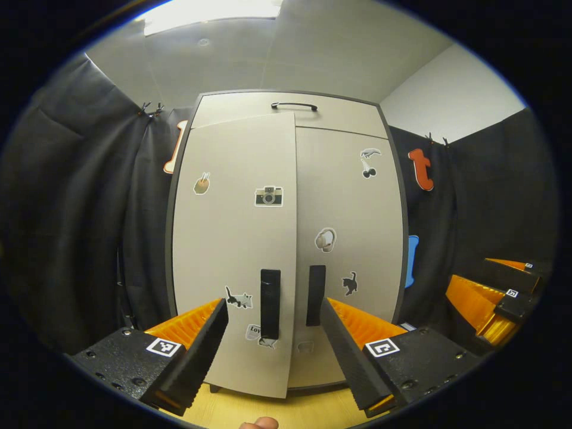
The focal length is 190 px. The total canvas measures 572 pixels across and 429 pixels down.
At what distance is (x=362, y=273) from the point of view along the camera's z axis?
0.32 m

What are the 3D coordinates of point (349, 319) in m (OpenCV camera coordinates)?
(0.043, 0.078, 0.103)

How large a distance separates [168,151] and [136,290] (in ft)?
2.24

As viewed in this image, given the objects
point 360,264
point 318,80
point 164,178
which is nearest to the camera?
point 360,264

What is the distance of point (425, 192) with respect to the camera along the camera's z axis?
0.61 m

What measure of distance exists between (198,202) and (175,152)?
1.861 feet

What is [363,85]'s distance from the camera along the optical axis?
1.22 metres

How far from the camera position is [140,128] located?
0.64 metres

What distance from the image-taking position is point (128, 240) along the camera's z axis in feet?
1.79

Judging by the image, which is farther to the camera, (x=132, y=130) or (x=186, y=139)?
(x=132, y=130)

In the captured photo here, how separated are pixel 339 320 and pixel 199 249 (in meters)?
0.26

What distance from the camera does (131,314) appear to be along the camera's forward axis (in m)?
0.46

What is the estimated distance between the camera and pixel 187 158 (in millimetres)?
325

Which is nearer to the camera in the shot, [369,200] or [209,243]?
[209,243]

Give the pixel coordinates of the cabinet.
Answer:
[288,238]

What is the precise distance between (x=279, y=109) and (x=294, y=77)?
4.474 feet

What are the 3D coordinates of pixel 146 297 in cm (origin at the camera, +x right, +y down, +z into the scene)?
(-54.0, 37.1, 53.0)

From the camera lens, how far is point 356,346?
68mm

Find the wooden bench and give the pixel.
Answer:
(276, 411)
